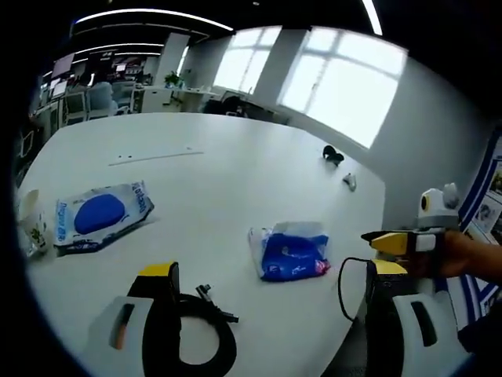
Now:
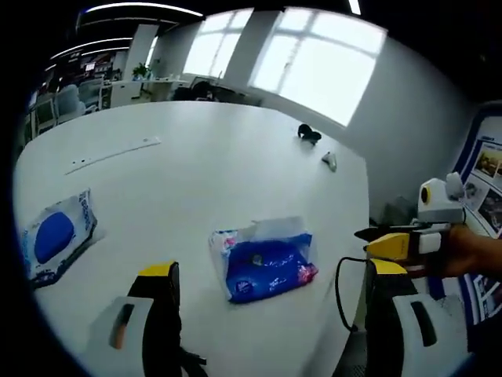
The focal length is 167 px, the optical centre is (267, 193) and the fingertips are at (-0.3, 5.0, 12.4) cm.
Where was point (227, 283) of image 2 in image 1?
[262, 264]
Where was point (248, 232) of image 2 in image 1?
[281, 227]
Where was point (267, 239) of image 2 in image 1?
[294, 235]
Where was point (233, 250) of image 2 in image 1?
[270, 238]
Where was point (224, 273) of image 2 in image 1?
[261, 255]
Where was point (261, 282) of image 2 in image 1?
[286, 267]
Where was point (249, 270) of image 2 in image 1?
[279, 257]
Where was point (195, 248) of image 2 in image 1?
[236, 238]
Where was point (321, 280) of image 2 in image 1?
[333, 273]
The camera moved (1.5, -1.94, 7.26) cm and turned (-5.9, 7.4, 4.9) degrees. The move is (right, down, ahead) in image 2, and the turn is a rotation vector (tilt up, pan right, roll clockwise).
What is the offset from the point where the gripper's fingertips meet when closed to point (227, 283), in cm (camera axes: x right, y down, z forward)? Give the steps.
Match in image 1: (262, 264)
Lens distortion: too large to triangulate
Depth by eye ≈ 16.4 cm
Right of the camera ≈ -4.5 cm
Down from the camera ≈ 10.1 cm
From the fingertips = (right, down, depth) − fingertips = (-4.5, 10.1, 16.4) − (-0.3, 5.0, 12.4) = (-4.2, 5.1, 4.0) cm
Between the fingers? no
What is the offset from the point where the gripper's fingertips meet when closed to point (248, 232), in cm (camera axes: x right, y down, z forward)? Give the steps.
Match in image 1: (281, 227)
Lens distortion: small
With the camera's turn undone = (281, 227) rotated by (5.9, -7.4, -4.9) degrees = (261, 209)
Parallax in y = 209 − 232 = -23 px
Pixels from centre = 209 − 193 = 16 px
Depth = (focal length × move down − pixels from centre × move ahead) / parallax = (167 × (-1.94) − 16 × 7.26) / (-23) = (-323.98 − 116.16) / (-23) = -440.14 / (-23) = 19.1 cm
Right of the camera = (x − centre x) × depth / focal length = (248 − 267) × 19.1 / 167 = -2.2 cm
Down from the camera = (y − centre y) × depth / focal length = (232 − 193) × 19.1 / 167 = 4.5 cm
From the fingertips = (right, down, depth) − fingertips = (-2.2, 4.5, 19.1) − (-0.3, 5.0, 12.4) = (-1.9, -0.5, 6.7) cm
Between the fingers? no
